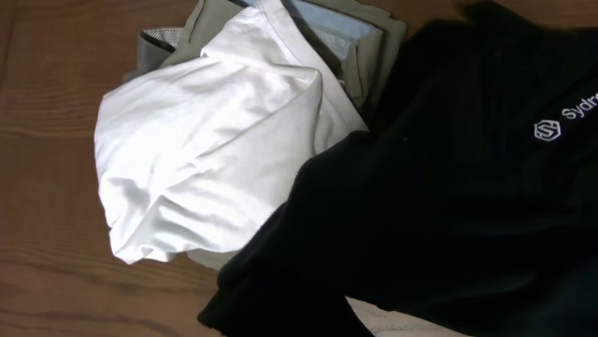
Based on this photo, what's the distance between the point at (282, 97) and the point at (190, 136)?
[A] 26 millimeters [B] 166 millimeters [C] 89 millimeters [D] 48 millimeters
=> C
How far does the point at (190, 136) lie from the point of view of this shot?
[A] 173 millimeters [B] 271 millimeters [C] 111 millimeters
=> B
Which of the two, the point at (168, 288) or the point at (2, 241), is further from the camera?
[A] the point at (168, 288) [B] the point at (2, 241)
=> B
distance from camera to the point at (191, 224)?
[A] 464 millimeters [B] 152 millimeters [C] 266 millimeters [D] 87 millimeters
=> C
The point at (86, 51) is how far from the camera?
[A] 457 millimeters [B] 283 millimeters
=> A
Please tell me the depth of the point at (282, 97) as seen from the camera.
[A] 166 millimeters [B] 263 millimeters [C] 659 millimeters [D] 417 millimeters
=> B
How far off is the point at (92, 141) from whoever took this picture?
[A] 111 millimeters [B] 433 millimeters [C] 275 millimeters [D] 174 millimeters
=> B
